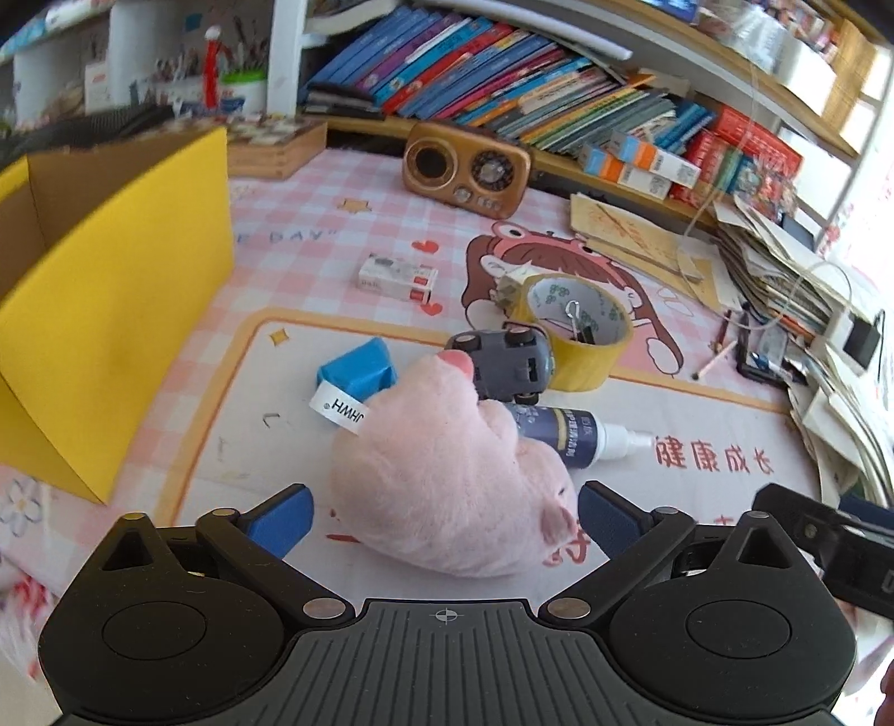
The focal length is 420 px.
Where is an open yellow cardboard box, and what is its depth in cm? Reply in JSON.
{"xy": [112, 307], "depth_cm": 14.7}
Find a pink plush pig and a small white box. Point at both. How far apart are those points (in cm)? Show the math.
Pink plush pig: pixel (436, 475), depth ≈ 13.5 cm
Small white box: pixel (397, 278), depth ≈ 29.4 cm
Difference across the image ≈ 11.2 cm
Depth difference = 29.4 - 13.5 = 15.9 cm
Total distance = √(difference across the image² + depth difference²) = √(11.2² + 15.9²) = 19.4 cm
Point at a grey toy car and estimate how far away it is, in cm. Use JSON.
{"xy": [503, 358], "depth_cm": 21.9}
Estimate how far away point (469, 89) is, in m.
0.51
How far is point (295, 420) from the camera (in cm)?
21.6
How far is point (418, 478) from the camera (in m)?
0.13
